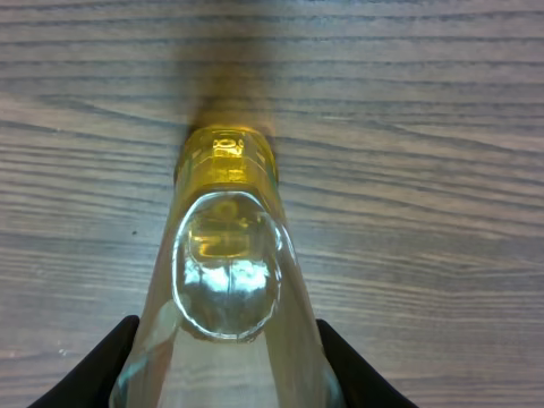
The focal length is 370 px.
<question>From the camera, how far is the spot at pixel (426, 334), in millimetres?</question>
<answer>Estimated at 233 millimetres.</answer>
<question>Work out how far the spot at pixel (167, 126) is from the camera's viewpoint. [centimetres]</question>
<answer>Approximately 15.9 centimetres.</answer>
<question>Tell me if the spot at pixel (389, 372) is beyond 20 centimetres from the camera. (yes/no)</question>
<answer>yes</answer>
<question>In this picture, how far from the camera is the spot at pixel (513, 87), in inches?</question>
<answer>6.5 inches.</answer>
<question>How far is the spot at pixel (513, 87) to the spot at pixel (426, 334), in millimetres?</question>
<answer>It comes to 146 millimetres.</answer>
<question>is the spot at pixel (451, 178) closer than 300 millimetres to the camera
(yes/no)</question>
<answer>yes</answer>
